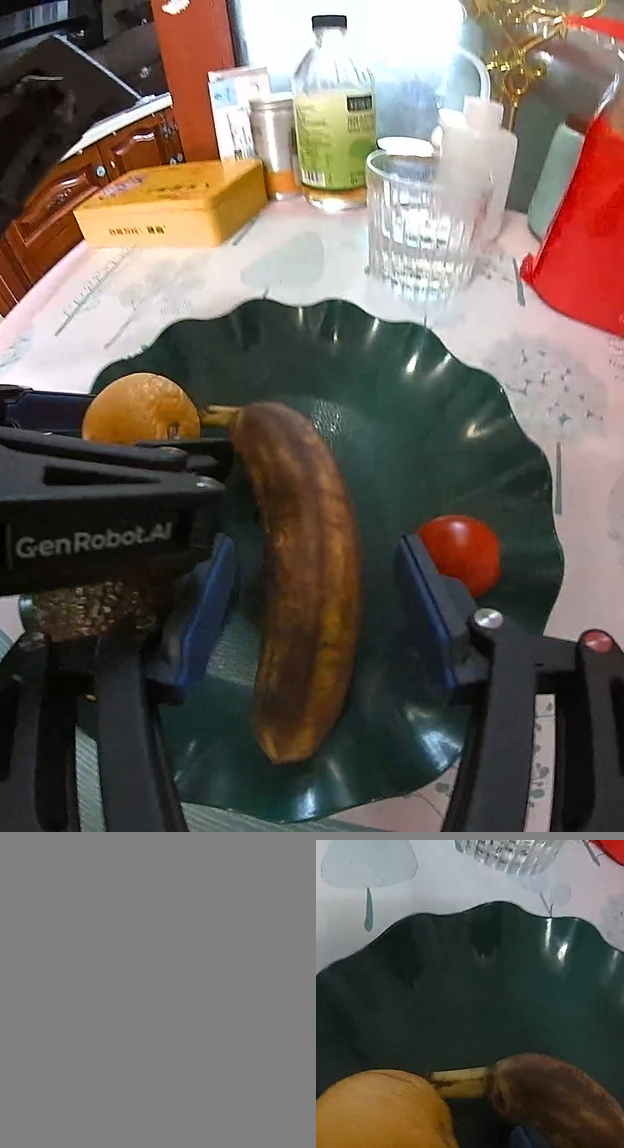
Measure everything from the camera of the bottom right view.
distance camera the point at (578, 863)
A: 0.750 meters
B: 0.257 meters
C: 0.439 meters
B
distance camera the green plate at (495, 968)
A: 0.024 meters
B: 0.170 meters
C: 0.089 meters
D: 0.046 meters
B
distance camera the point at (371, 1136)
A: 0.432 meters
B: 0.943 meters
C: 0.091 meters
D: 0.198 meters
C
